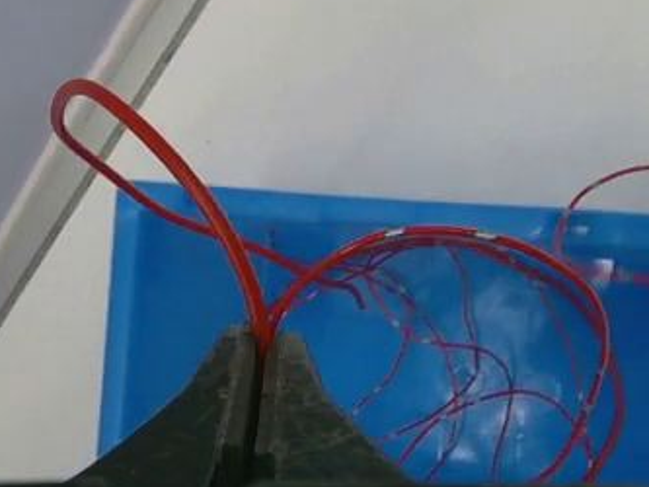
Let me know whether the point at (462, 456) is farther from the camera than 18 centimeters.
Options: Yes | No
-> Yes
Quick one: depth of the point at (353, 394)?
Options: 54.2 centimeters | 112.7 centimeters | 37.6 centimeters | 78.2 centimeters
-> 37.6 centimeters
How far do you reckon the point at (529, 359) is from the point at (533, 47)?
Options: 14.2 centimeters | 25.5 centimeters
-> 14.2 centimeters
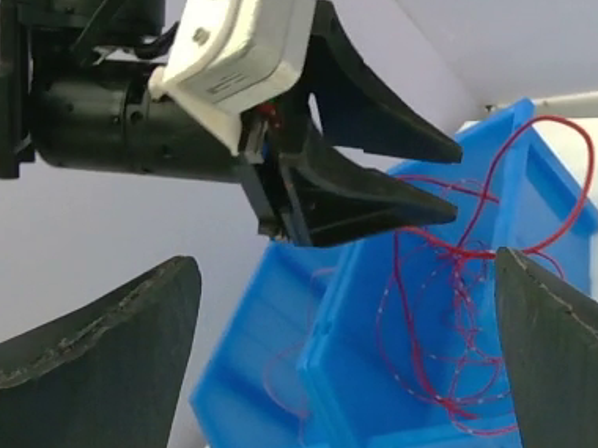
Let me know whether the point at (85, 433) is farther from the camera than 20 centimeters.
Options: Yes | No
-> No
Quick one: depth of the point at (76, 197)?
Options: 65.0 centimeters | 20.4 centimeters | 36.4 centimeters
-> 65.0 centimeters
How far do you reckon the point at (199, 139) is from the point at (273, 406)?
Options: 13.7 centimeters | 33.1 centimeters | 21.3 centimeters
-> 33.1 centimeters
